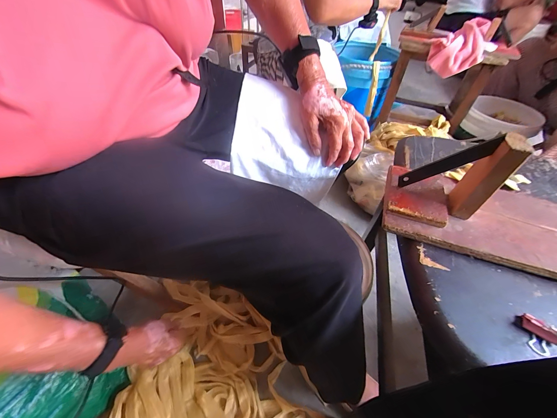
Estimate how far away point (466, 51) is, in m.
0.800
